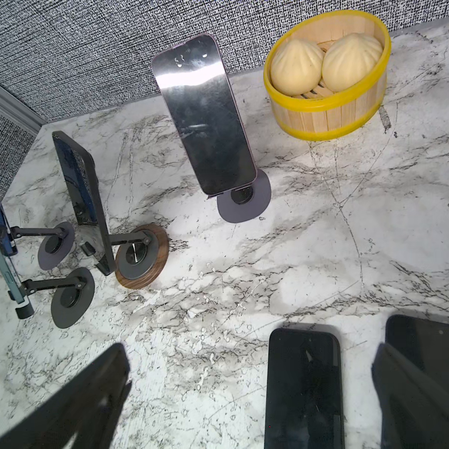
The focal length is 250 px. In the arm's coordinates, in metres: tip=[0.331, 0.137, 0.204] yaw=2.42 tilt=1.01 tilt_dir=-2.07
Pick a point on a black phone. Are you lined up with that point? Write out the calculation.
Black phone: pixel (443, 348)
Spot straight below the gripper: (315, 365)
Offset right in the picture ≈ 0.112 m
Offset up in the picture ≈ 0.013 m
Picture right, in the arm's axes = (cos(yaw), sin(yaw)) = (cos(2.42), sin(2.42)) = (-0.751, 0.661)
Picture up, in the arm's axes = (-sin(yaw), cos(yaw)) = (-0.661, -0.751)
Move = offset right · picture right + offset up · picture up = 0.112 · (-0.751, 0.661) + 0.013 · (-0.661, -0.751) = (-0.093, 0.064) m
Goal = tip + move = (0.331, 0.137) + (-0.093, 0.064) = (0.238, 0.201) m
Distance to move = √((-0.093)² + 0.064²) = 0.113 m
Lined up (within 0.02 m)? 0.113 ≥ 0.02, so no
